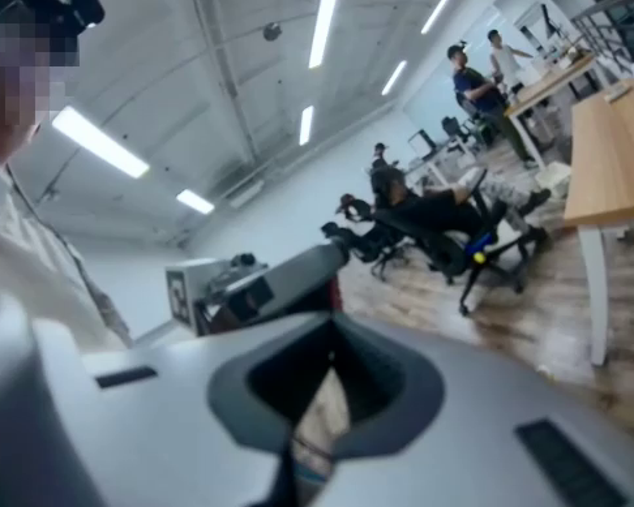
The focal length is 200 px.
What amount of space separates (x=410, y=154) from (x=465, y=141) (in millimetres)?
1710

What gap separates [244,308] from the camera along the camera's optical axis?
16.6 cm

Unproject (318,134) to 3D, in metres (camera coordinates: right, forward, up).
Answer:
(0.022, 4.671, 3.193)

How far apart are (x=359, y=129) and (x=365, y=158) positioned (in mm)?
996

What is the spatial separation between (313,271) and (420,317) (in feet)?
5.26

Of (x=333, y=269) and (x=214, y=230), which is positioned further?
(x=214, y=230)

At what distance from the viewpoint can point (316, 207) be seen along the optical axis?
4.82 m

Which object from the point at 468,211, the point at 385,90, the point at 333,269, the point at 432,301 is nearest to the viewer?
the point at 333,269

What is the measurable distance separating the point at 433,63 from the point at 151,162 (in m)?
6.68

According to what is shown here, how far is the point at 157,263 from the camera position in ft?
10.86

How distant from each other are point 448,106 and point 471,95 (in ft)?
12.34

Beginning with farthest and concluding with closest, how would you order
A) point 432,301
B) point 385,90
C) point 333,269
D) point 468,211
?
point 385,90, point 432,301, point 468,211, point 333,269

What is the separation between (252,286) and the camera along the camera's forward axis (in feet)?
0.52

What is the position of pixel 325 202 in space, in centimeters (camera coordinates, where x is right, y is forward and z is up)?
(21.1, 483.0, 128.5)

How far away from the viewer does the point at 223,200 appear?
4.39 meters

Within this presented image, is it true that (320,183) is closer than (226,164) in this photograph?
No

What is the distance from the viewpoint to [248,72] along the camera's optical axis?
7.069ft

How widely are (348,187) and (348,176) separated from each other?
30.0 cm

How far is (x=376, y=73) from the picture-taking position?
13.430 feet

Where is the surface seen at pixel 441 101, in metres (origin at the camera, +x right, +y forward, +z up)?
(3.390, 3.683, 4.016)

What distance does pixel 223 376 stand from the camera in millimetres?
61

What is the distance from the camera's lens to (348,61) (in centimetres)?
318.6
